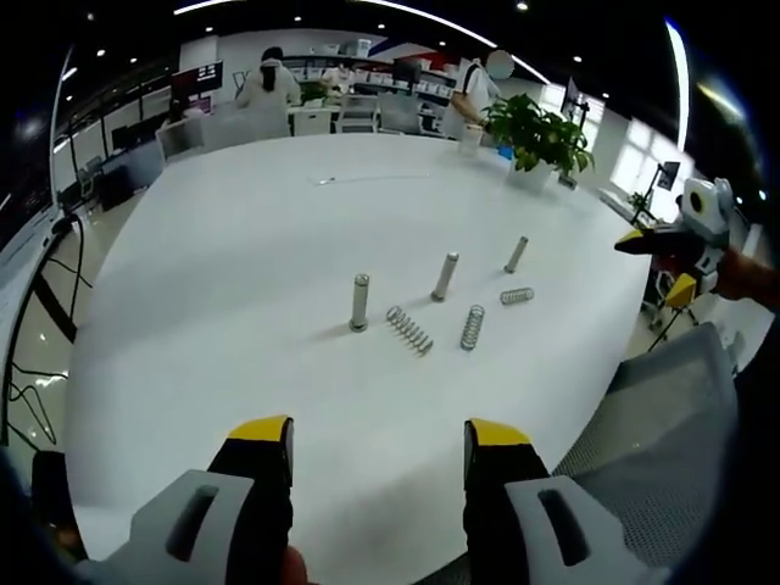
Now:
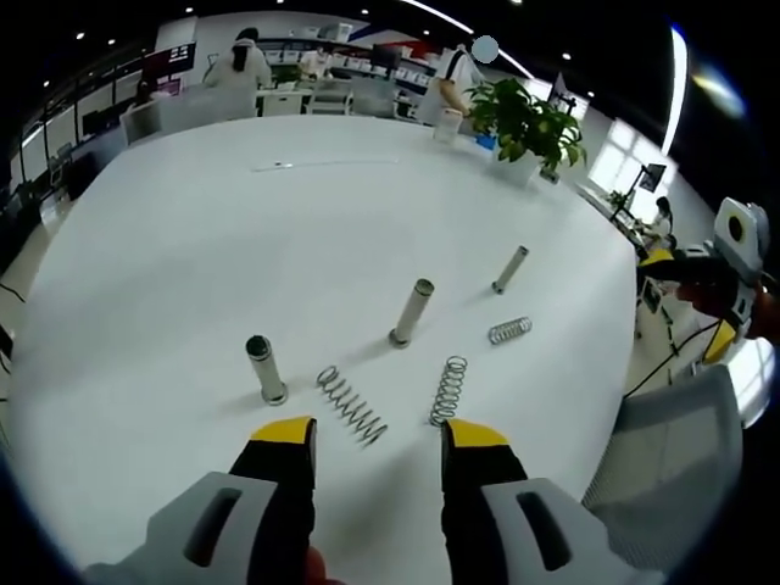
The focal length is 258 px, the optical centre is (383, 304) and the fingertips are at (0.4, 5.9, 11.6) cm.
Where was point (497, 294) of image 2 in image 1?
[508, 273]
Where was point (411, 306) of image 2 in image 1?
[445, 270]
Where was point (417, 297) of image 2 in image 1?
[448, 265]
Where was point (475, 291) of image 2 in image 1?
[491, 270]
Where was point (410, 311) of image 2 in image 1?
[444, 273]
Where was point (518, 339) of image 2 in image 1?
[523, 303]
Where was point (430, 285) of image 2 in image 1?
[456, 255]
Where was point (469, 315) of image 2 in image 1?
[486, 284]
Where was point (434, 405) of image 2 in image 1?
[462, 336]
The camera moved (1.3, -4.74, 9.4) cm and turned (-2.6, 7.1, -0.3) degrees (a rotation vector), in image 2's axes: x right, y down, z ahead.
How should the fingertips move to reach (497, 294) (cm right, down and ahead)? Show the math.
In image 1: (508, 273)
Lens distortion: too large to triangulate
Depth by eye ~ 25.9 cm
Right of the camera ~ 12.4 cm
Down from the camera ~ -1.1 cm
From the fingertips = (right, down, depth) - fingertips = (12.4, -1.1, 25.9) - (0.4, 5.9, 11.6) = (12.0, -7.0, 14.3) cm
Between the fingers? no
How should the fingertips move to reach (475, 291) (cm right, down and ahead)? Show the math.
In image 1: (491, 270)
Lens distortion: small
Corrected for the turn = (491, 270) rotated by (2.6, -7.1, 0.3) degrees = (456, 260)
Shift in y = 260 - 291 = -31 px
Pixels from centre = 260 - 304 = -44 px
Depth = (focal length * move down - pixels from centre * move ahead) / shift = (258 * (-4.74) - (-44) * 9.4) / (-31) = (-1222.92 - (-413.6)) / (-31) = -809.32 / (-31) = 26.1 cm
Right of the camera ~ 9.8 cm
Down from the camera ~ -1.3 cm
From the fingertips = (right, down, depth) - fingertips = (9.8, -1.3, 26.1) - (0.4, 5.9, 11.6) = (9.4, -7.2, 14.5) cm
Between the fingers? no
